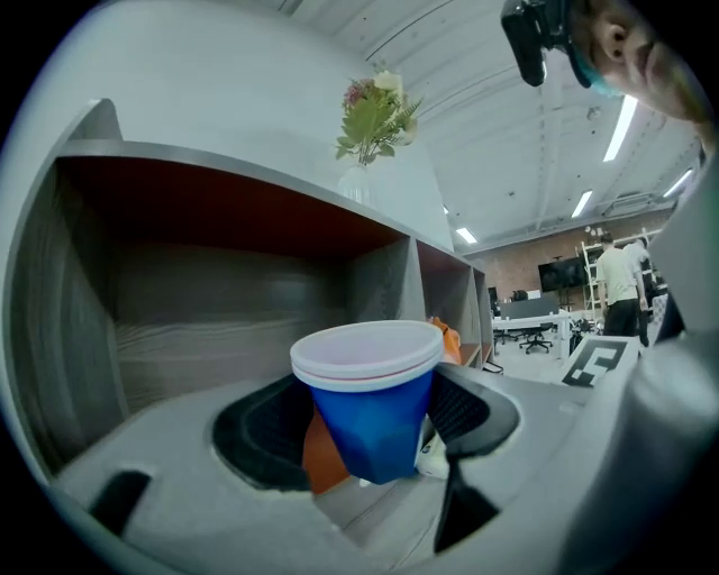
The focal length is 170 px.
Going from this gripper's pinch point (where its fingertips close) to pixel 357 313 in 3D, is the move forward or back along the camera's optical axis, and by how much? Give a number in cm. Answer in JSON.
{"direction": "forward", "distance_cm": 14.3}

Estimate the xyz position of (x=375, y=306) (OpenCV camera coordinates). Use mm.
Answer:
(18, 26, 226)

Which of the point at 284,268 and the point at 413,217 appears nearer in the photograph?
the point at 284,268

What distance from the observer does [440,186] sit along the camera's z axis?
227.5cm

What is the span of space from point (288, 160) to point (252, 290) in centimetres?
23.2

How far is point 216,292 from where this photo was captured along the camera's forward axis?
152 millimetres

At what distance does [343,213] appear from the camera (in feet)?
0.437

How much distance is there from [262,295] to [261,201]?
122mm

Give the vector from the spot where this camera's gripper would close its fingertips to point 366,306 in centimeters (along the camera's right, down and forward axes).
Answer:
(-0.2, -2.6, 12.9)

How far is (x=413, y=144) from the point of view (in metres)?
0.694

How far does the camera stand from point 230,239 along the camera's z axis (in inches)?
5.80

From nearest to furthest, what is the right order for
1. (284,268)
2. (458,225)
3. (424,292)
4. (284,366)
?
(284,366)
(284,268)
(424,292)
(458,225)

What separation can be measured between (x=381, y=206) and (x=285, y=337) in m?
0.352

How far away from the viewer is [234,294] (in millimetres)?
165

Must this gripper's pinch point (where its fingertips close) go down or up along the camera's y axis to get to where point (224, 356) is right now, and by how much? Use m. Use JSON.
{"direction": "down", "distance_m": 0.022}

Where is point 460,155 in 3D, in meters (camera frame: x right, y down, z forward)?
(1.233, -1.666, 1.650)

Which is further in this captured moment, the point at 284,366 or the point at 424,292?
the point at 424,292

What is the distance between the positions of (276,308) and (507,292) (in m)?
5.292

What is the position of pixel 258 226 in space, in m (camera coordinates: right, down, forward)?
(-0.093, -0.055, 0.134)

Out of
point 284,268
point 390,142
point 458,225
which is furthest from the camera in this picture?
point 458,225

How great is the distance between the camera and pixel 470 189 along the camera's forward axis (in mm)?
2261

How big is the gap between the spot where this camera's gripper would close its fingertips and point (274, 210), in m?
0.136

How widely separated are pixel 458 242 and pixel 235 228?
5125mm

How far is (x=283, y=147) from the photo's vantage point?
0.770 ft

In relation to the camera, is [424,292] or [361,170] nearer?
[361,170]

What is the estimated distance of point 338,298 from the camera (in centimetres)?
26.7

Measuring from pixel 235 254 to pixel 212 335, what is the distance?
9.5cm
